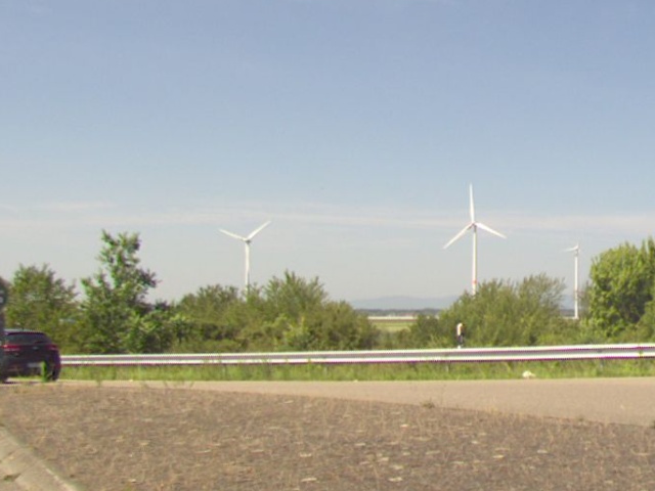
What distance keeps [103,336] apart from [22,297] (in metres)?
15.1

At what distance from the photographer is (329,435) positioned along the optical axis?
380 inches

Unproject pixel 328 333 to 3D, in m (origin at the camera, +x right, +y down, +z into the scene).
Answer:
(0.12, 2.67, 32.39)

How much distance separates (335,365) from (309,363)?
0.75m

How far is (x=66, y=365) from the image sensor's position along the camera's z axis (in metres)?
28.9

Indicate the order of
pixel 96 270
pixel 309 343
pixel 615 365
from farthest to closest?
1. pixel 96 270
2. pixel 309 343
3. pixel 615 365

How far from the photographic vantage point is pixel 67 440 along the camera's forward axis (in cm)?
1062

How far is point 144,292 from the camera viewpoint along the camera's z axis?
140ft

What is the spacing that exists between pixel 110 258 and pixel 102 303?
1.72 m

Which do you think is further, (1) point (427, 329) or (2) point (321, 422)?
(1) point (427, 329)

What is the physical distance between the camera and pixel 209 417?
11665 millimetres

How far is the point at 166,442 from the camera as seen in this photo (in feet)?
32.9

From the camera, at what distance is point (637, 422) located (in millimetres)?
10494

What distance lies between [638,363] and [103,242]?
24.7m

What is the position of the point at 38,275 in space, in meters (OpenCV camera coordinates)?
(-14.28, 1.56, 56.41)

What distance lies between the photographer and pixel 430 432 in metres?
9.33

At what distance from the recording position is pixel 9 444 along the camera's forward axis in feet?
34.6

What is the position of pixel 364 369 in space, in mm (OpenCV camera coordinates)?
(1143, 3496, 29750)

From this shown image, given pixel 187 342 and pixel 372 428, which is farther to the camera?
pixel 187 342

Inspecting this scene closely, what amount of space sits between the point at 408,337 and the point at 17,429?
153ft

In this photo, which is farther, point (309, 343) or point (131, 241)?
point (131, 241)

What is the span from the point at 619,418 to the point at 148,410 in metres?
5.61

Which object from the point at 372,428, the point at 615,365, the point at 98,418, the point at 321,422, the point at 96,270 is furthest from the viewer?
the point at 96,270
